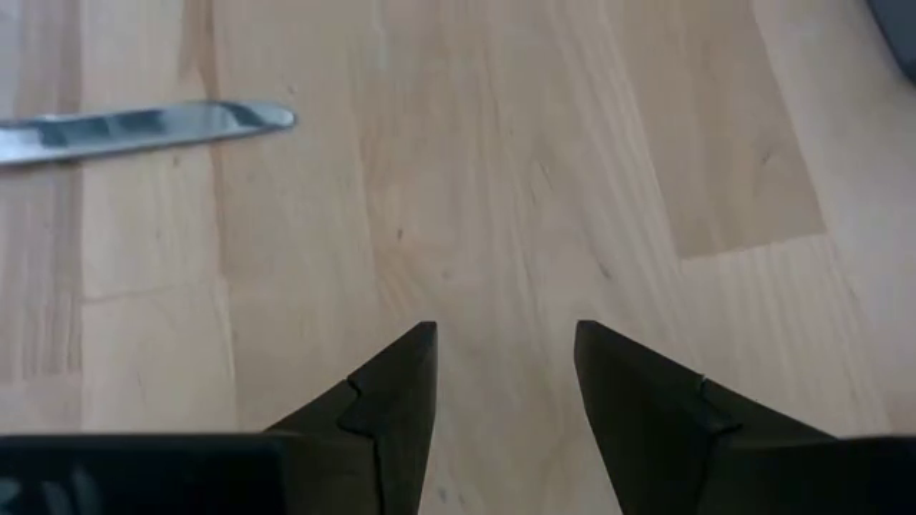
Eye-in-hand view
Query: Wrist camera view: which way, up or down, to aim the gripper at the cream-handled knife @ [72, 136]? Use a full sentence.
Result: To line up on the cream-handled knife, the camera view shows the gripper should go up.
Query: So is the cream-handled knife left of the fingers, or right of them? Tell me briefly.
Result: The cream-handled knife is positioned to the gripper's left.
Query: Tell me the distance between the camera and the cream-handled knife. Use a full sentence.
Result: The camera sees the cream-handled knife at a depth of 15.4 cm.
